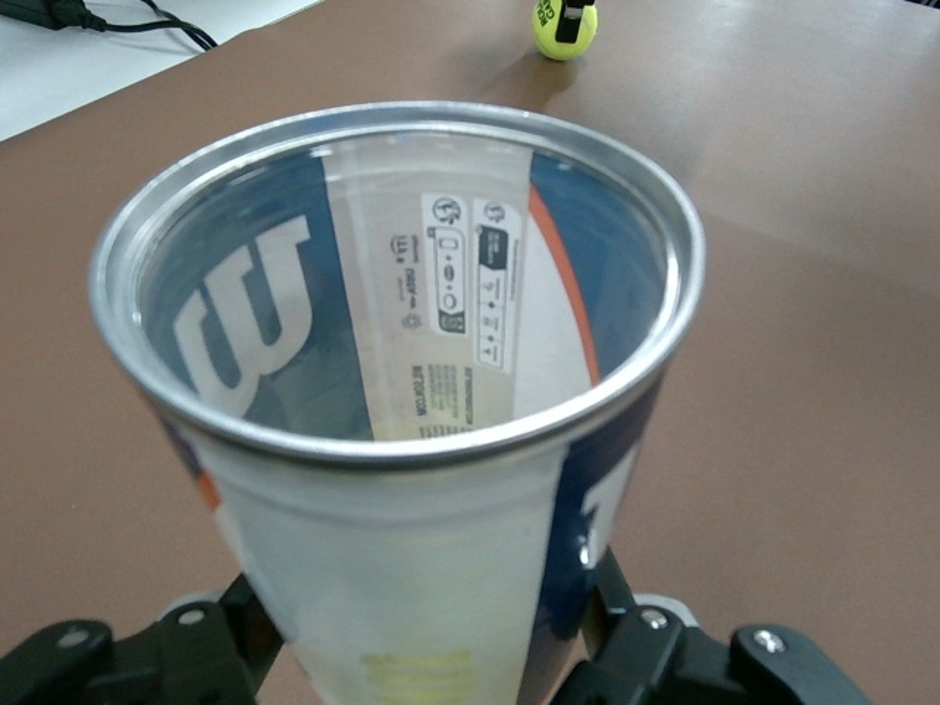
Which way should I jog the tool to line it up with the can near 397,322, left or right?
For alignment with the can near 397,322, the direction of travel is left.

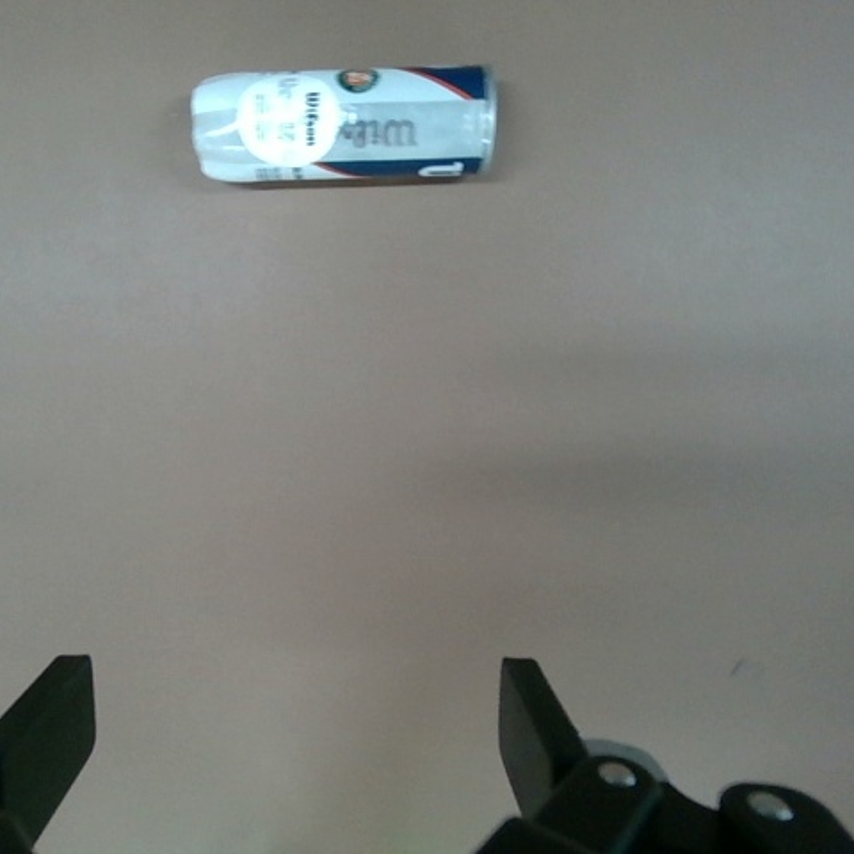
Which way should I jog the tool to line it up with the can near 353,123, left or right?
For alignment with the can near 353,123, the direction of travel is right.

